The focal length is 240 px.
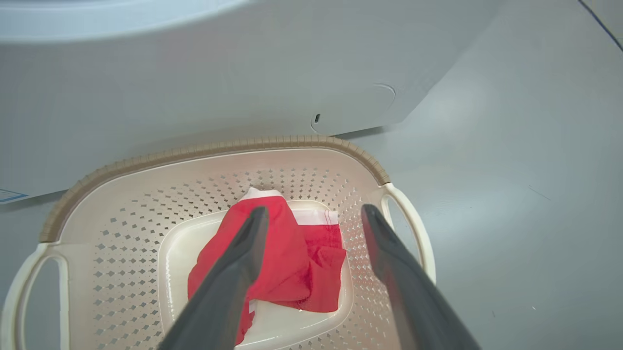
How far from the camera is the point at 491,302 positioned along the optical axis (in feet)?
1.08

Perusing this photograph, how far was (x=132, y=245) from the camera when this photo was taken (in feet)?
0.80

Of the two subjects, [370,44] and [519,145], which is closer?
[370,44]

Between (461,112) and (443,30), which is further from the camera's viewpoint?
(461,112)

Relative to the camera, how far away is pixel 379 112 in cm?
32.3

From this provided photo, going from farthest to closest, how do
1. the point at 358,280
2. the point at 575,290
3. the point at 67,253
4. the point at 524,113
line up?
1. the point at 524,113
2. the point at 575,290
3. the point at 358,280
4. the point at 67,253

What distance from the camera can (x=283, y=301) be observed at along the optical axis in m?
0.26

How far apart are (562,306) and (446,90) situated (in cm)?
39.5

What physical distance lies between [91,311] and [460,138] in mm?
525

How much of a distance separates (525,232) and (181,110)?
509 mm

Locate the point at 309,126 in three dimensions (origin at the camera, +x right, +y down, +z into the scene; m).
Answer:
(-0.002, -0.064, 0.307)

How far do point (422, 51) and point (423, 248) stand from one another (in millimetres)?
177

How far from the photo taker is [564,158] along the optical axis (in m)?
0.43

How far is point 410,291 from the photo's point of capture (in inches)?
2.41

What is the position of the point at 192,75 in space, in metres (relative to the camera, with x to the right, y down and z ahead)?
(-0.086, -0.073, 0.169)

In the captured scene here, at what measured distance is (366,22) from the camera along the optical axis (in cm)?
16.5

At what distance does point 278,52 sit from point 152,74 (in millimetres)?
88

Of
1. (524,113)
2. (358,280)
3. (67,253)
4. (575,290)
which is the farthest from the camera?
(524,113)

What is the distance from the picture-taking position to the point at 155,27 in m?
0.13

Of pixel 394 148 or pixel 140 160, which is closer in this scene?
pixel 140 160

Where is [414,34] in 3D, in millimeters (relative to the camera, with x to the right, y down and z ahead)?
(85, -118, 190)

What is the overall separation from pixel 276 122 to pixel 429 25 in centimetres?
17.2

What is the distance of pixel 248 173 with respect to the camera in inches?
9.51
